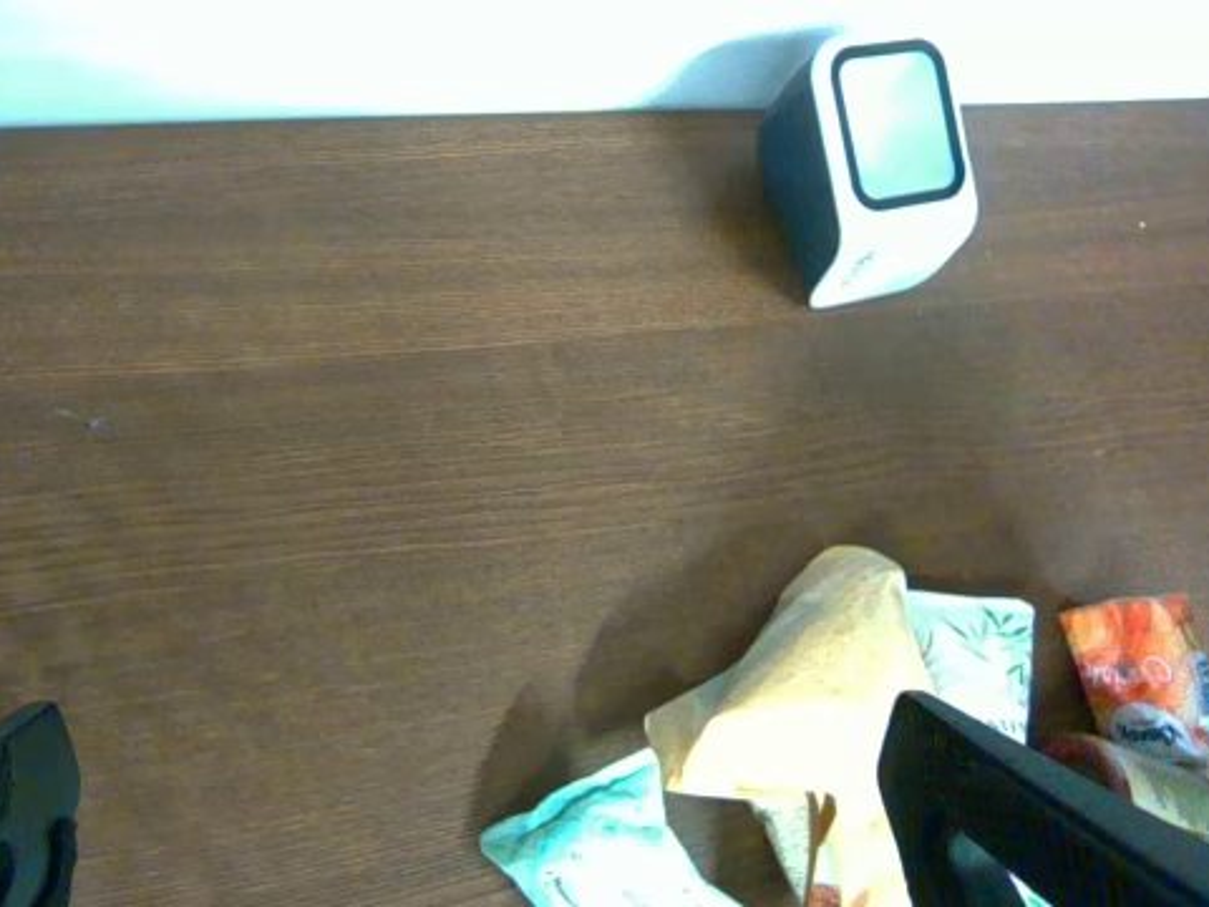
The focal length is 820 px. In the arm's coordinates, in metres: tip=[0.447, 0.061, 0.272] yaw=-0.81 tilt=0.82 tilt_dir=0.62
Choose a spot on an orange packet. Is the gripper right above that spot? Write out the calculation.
Orange packet: at (1149, 681)
Going straight down, the gripper lands at: (380, 752)
Gap right in the picture ~ 0.367 m
Gap up in the picture ~ 0.036 m
Picture right, in the arm's axes = (cos(yaw), sin(yaw)) = (cos(-0.81), sin(-0.81)) = (0.689, -0.724)
Picture up, in the arm's axes = (-sin(yaw), cos(yaw)) = (0.724, 0.689)
Move = gap right * picture right + gap up * picture up = 0.367 * (0.689, -0.724) + 0.036 * (0.724, 0.689) = (0.279, -0.241) m
New position = tip + move = (0.447, 0.061) + (0.279, -0.241) = (0.726, -0.180) m
Length of the move = sqrt(0.279**2 + (-0.241)**2) = 0.369 m
Lined up (within 0.02 m)? 0.369 >= 0.02, so no
